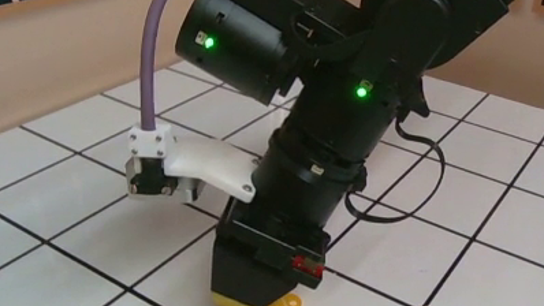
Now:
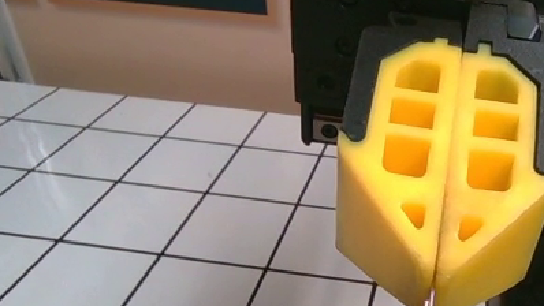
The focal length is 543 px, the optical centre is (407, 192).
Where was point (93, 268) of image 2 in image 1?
hidden
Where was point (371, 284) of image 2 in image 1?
out of view
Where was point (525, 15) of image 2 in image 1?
out of view
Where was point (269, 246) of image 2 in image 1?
[479, 218]
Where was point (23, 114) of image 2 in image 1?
hidden
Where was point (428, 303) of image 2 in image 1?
moved
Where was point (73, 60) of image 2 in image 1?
hidden
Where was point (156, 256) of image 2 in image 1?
[373, 201]
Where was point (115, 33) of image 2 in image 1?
out of view
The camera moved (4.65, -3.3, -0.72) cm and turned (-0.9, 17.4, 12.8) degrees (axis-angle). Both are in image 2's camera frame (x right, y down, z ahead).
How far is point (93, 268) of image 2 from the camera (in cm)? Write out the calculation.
Same point in image 1: hidden, so can't triangulate
Estimated depth ≈ 47.3 cm
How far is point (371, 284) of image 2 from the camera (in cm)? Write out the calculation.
Same point in image 1: out of view, so can't triangulate
Estimated depth ≈ 48.1 cm
